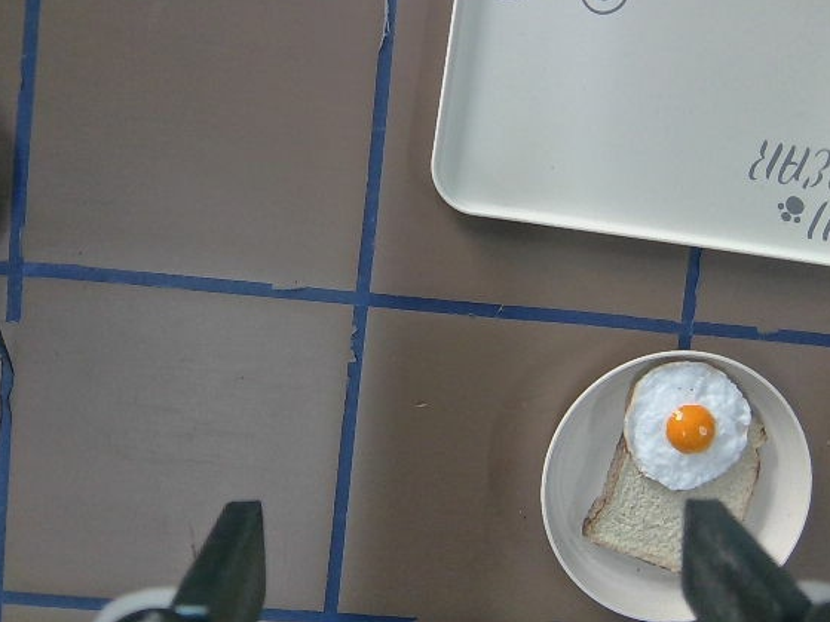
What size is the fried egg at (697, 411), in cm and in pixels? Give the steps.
Real size ≈ 8.9 cm
Endpoints: (638, 464), (731, 382)
Size in the image = √((731 - 638)² + (464 - 382)²) = 124 px
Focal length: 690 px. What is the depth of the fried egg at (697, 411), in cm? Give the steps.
Depth = focal length × real size / size in the image = 690 × 8.9 / 124 = 49.5 cm
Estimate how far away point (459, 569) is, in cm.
51.1
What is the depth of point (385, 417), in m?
0.500
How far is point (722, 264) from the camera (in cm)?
50.8
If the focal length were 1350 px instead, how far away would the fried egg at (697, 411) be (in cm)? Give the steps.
Depth = focal length × real size / size in the image = 1350 × 8.9 / 124 = 96.9 cm
